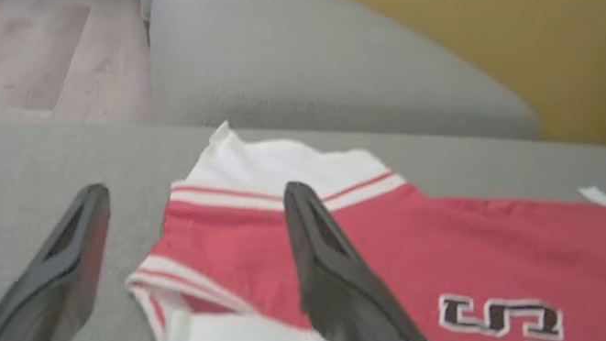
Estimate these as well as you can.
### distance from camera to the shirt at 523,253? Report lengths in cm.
30.1 centimeters

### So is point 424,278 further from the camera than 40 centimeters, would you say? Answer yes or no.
no

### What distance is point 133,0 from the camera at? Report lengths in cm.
226.0 centimeters

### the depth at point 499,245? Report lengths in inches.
11.8 inches

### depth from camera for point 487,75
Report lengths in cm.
86.6 centimeters

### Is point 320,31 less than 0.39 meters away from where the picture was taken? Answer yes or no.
no

